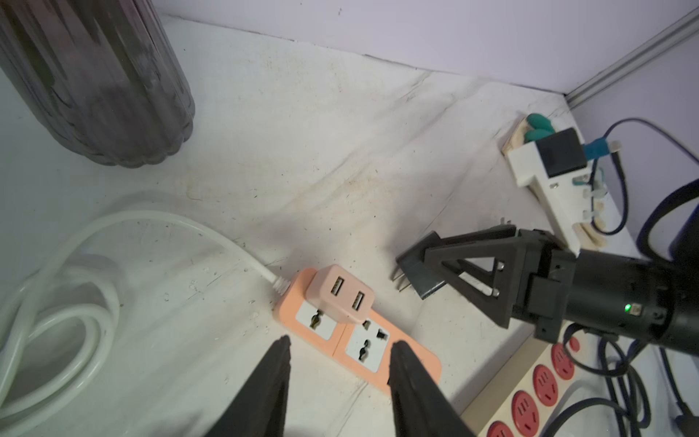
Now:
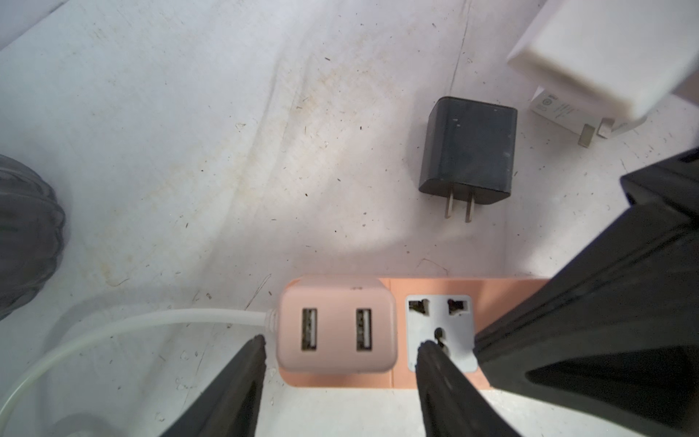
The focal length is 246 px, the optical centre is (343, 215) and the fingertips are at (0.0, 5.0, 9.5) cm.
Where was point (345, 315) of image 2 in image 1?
[353, 290]
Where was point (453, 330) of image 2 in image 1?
[374, 345]
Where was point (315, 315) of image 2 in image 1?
[341, 282]
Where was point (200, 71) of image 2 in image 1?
[311, 126]
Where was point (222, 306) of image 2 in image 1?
[252, 255]
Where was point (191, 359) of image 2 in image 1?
[210, 274]
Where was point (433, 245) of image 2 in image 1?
[381, 297]
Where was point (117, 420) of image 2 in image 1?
[135, 280]
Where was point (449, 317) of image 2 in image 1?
[375, 338]
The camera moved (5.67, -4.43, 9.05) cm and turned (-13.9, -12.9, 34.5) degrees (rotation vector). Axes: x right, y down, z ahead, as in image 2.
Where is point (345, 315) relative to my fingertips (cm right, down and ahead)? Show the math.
Match in image 1: (353, 290)
Lens distortion: small
Without the rotation = (353, 290) rotated by (13.9, 12.9, -34.5) degrees = (430, 198)
Shift in y = 198 - 315 = -117 px
Pixels from centre = 198 - 215 = -17 px
Depth = (focal length * move down - pixels from centre * move ahead) / shift = (246 * (-4.43) - (-17) * 9.05) / (-117) = (-1089.78 - (-153.85)) / (-117) = -935.93 / (-117) = 8.0 cm
Right of the camera: about 0.0 cm
Down from the camera: about 3.0 cm
Offset = (right, down, depth) - fingertips = (0.0, 3.0, 8.0) - (0.0, 5.0, 9.5) = (0.0, -2.0, -1.5) cm
If I closed now, would that point be between the fingertips? no
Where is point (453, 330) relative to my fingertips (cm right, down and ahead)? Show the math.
Match in image 1: (374, 345)
Lens distortion: small
Without the rotation = (374, 345) rotated by (13.9, 12.9, -34.5) degrees = (478, 231)
Shift in y = 231 - 330 = -99 px
Pixels from centre = 231 - 215 = 16 px
Depth = (focal length * move down - pixels from centre * move ahead) / shift = (246 * (-4.43) - 16 * 9.05) / (-99) = (-1089.78 - 144.8) / (-99) = -1234.58 / (-99) = 12.5 cm
Right of the camera: about 5.6 cm
Down from the camera: about 5.4 cm
Offset = (right, down, depth) - fingertips = (5.6, 5.4, 12.5) - (0.0, 5.0, 9.5) = (5.6, 0.4, 3.0) cm
If I closed now, would that point be between the fingertips? no
